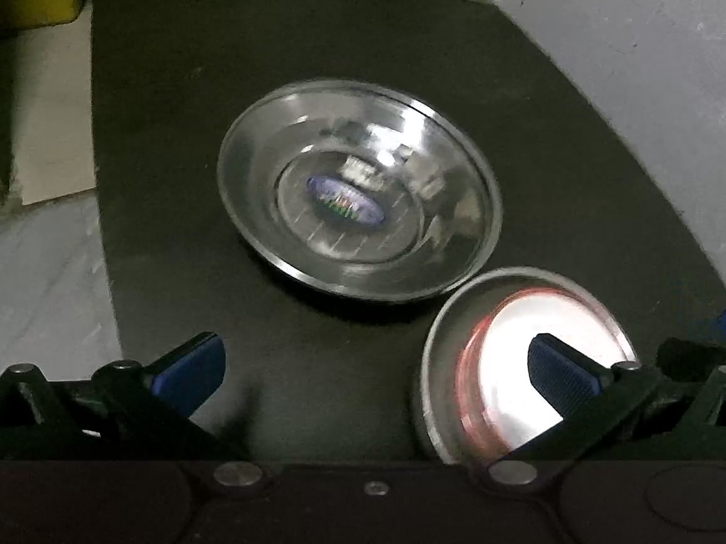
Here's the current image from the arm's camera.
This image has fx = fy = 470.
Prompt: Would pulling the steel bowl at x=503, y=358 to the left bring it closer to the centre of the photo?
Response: yes

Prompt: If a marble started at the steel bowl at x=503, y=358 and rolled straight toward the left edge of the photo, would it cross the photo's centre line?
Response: yes

